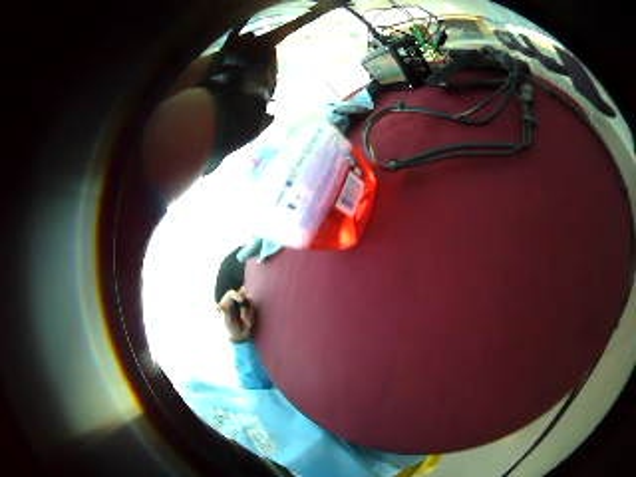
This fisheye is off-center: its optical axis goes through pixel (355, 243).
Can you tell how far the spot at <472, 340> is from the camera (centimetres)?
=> 6.2 cm
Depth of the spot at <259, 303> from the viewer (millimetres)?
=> 255 mm
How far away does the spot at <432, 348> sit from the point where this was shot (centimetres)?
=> 7.4 cm
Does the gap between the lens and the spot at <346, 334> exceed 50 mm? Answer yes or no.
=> yes
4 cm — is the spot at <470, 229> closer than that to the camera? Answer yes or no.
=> no
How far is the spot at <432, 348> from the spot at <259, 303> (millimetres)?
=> 305 mm
